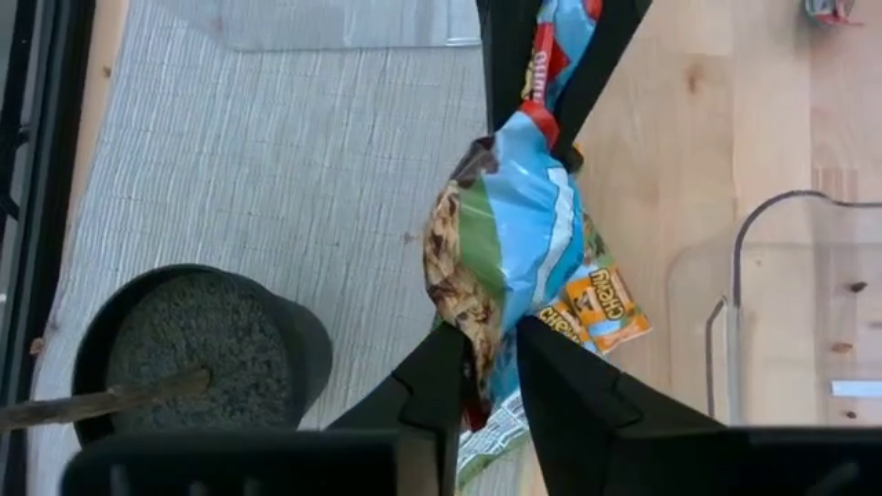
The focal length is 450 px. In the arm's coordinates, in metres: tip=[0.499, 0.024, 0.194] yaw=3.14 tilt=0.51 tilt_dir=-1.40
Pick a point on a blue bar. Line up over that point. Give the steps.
Blue bar: at (525, 226)
Going straight down, the gripper lands at: (486, 330)
Offset right in the picture ≈ 0.008 m
Offset up in the picture ≈ 0.019 m
Picture right, in the arm's axes = (cos(yaw), sin(yaw)) = (cos(3.14), sin(3.14)) = (-1.000, 0.002)
Picture up, in the arm's axes = (-sin(yaw), cos(yaw)) = (-0.002, -1.000)
Move = offset right × picture right + offset up × picture up = 0.008 × (-1.000, 0.002) + 0.019 × (-0.002, -1.000) = (-0.008, -0.019) m
Target = tip + move = (0.499, 0.024) + (-0.008, -0.019) = (0.491, 0.005) m
Length of the move = √((-0.008)² + (-0.019)²) = 0.021 m
Lined up already (within 0.02 m)? 0.021 ≥ 0.02, so no
